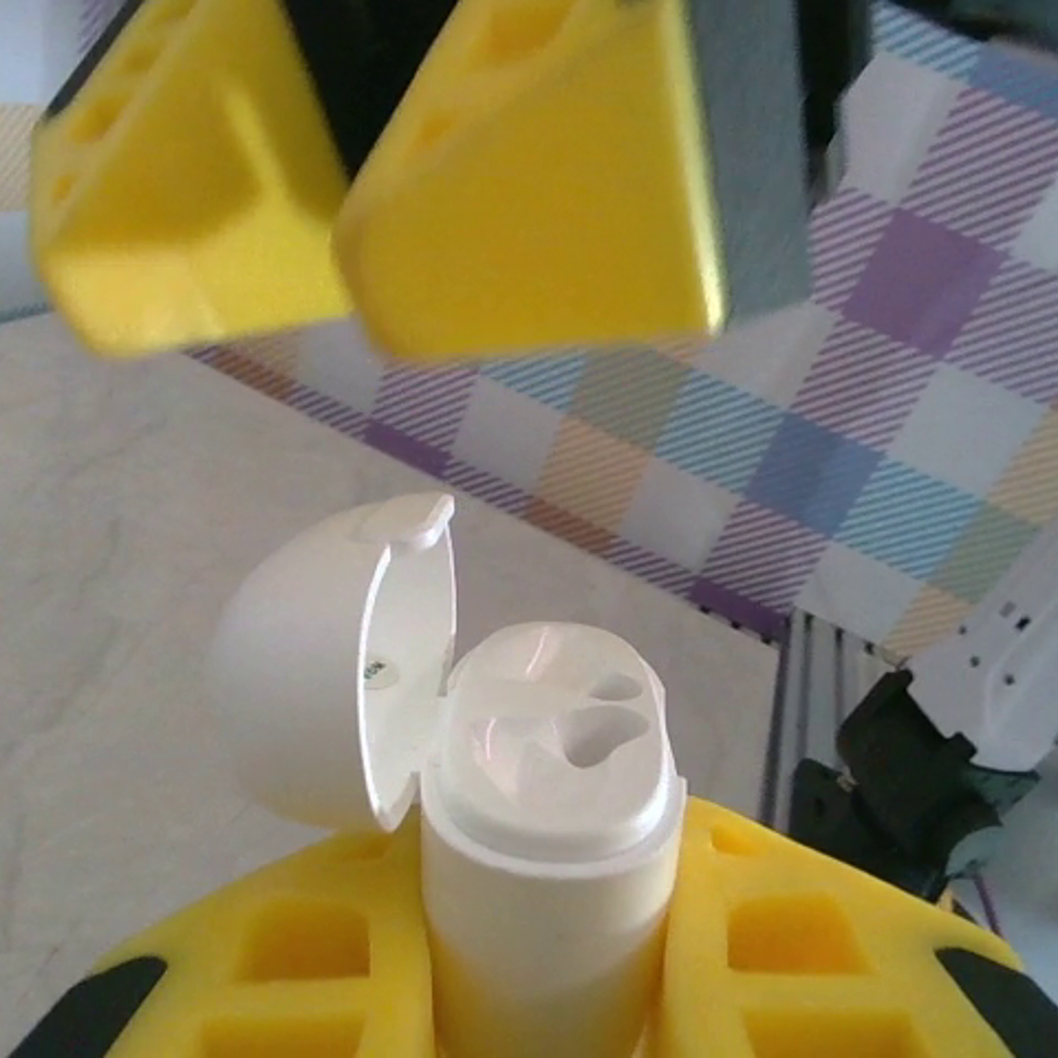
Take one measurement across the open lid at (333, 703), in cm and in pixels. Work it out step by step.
Real size ≈ 2.7 cm
Edges: (333, 516), (333, 827)
Size in pixels = 827 − 516 = 311 px
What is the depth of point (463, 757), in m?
0.066
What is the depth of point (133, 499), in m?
0.596
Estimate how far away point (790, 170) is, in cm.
9.9
